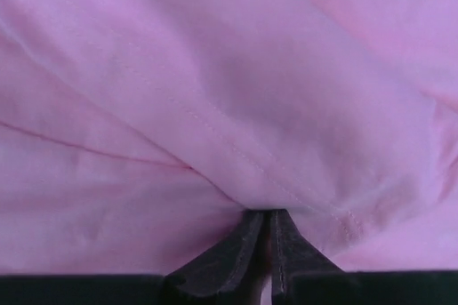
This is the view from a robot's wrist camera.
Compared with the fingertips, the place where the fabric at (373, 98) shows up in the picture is higher.
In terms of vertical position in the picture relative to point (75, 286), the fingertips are further up.
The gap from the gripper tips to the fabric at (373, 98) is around 6.4cm.
